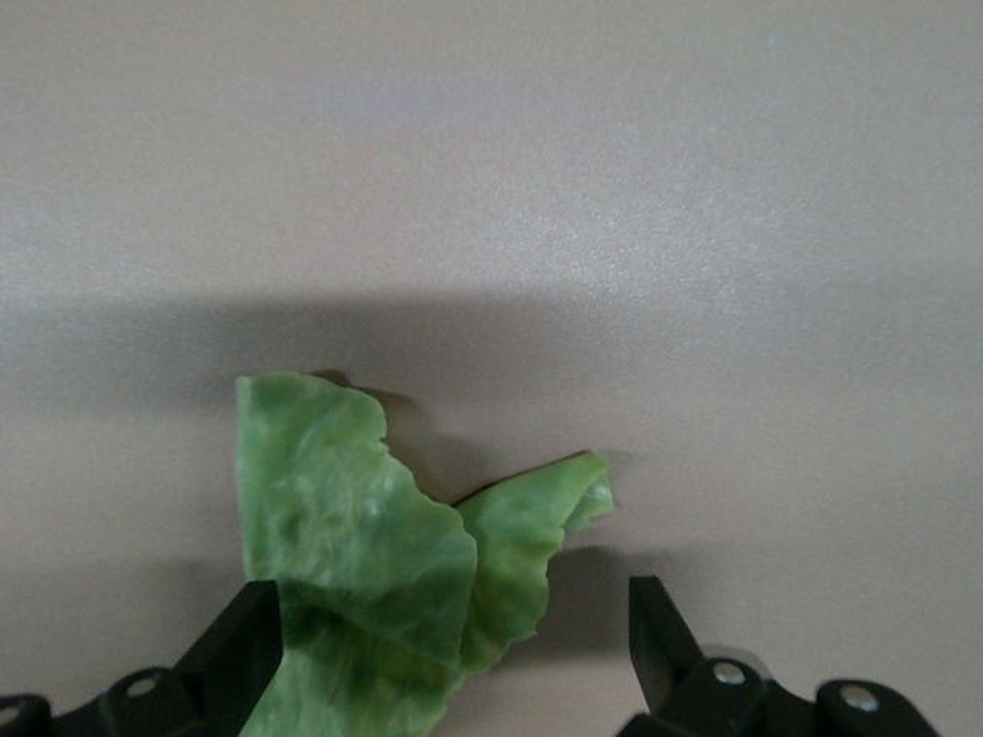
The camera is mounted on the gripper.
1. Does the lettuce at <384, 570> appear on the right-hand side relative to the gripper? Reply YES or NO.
NO.
